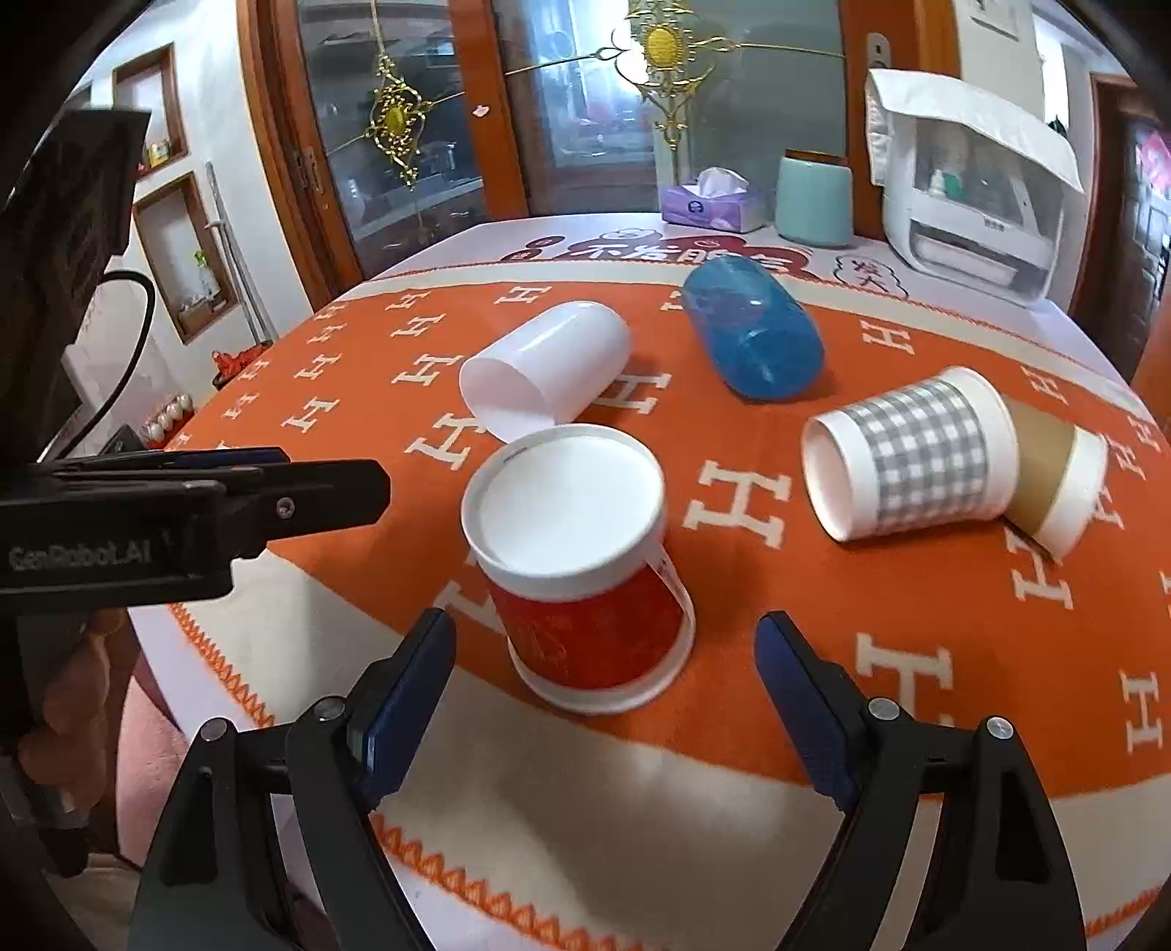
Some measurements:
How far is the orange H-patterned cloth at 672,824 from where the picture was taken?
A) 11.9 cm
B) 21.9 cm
A)
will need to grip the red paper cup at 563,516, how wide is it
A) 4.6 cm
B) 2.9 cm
A)
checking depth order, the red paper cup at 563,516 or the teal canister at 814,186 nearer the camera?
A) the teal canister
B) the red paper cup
B)
